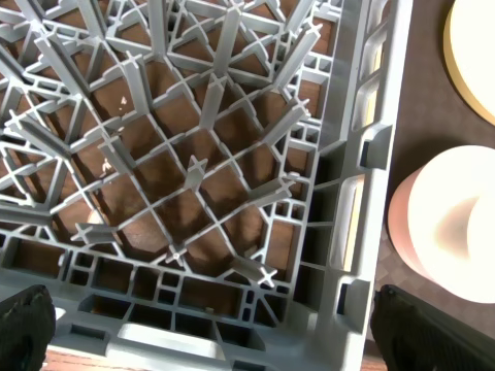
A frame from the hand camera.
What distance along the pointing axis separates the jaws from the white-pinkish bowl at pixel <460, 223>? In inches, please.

4.4 in forward.

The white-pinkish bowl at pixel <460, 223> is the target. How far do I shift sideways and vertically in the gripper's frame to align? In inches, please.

Move 6.4 in right and 1.7 in down.

